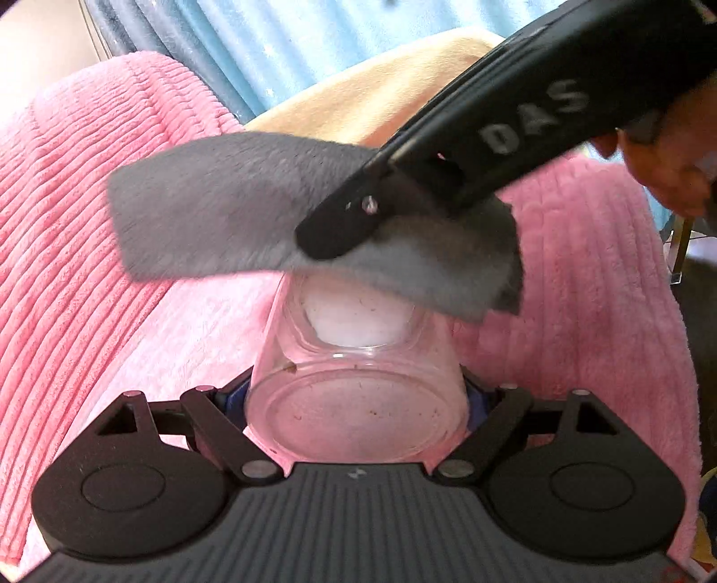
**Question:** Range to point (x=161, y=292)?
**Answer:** approximately 43.2 cm

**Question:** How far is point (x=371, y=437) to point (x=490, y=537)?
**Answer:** approximately 6.5 cm

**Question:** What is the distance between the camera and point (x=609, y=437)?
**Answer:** approximately 5.8 cm

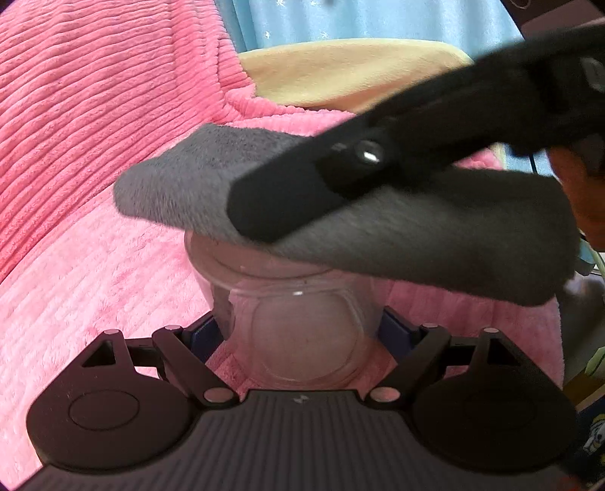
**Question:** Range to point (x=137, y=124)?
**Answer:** approximately 37.3 cm

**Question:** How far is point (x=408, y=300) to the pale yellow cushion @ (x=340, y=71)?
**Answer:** approximately 43.4 cm

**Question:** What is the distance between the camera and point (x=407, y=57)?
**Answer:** approximately 34.9 cm

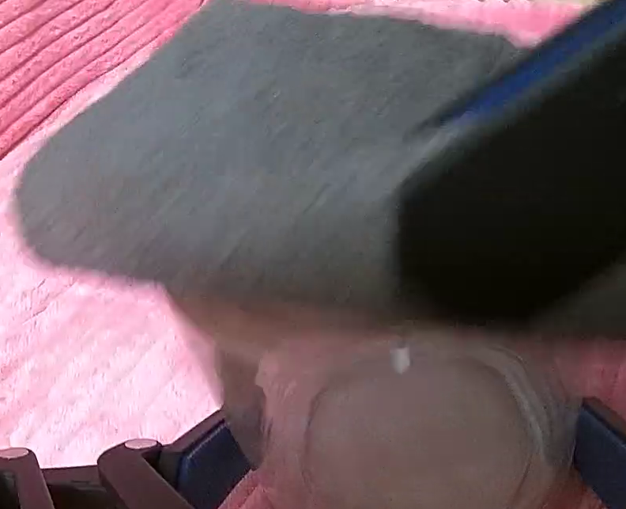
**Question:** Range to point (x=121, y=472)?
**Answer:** approximately 9.3 cm

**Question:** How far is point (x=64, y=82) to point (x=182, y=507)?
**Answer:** approximately 35.7 cm

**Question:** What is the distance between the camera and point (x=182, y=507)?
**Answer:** approximately 8.2 cm

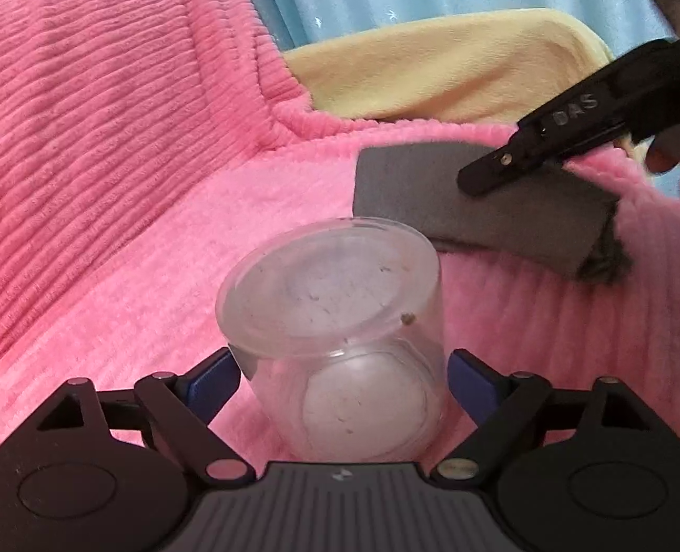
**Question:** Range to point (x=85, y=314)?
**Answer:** approximately 33.0 cm

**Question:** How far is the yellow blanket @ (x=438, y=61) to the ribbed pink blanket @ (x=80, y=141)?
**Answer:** approximately 45.3 cm

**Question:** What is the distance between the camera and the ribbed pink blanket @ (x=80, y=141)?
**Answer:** approximately 33.0 cm

